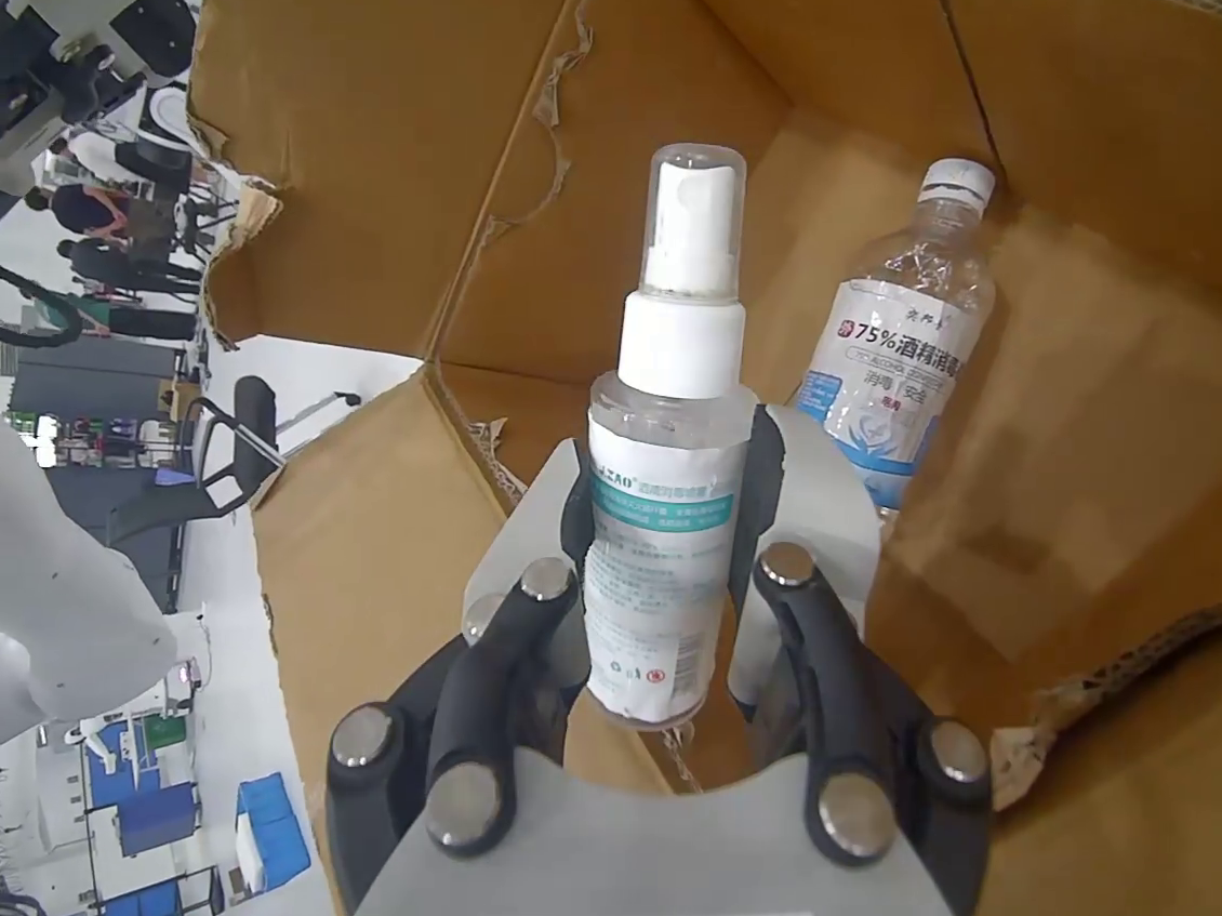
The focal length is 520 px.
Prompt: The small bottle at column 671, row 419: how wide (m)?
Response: Approximately 0.034 m.

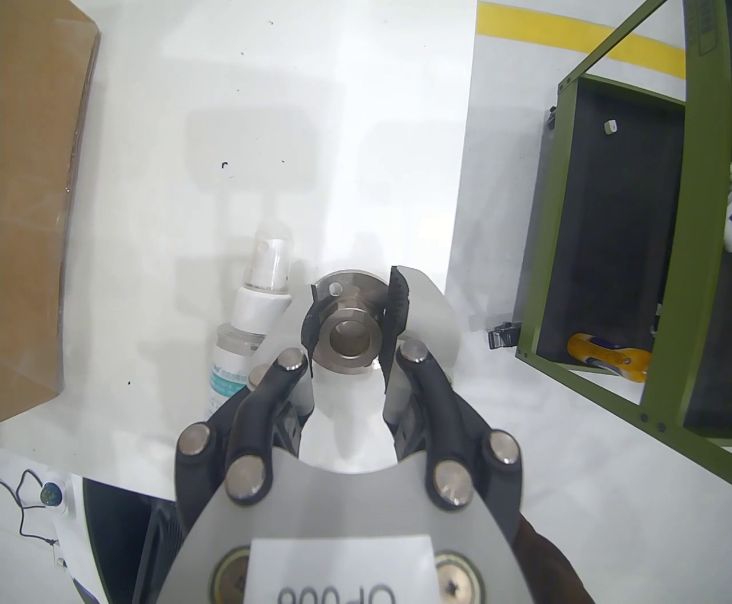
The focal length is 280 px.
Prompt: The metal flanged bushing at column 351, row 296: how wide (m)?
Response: Approximately 0.025 m.

